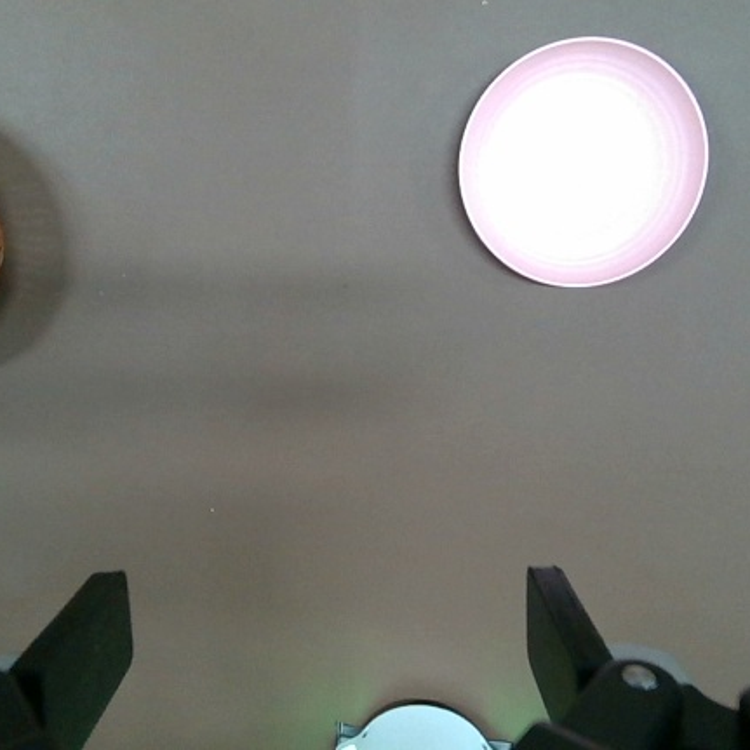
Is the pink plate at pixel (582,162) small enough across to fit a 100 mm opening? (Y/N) N
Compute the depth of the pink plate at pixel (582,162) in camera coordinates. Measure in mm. 553 mm
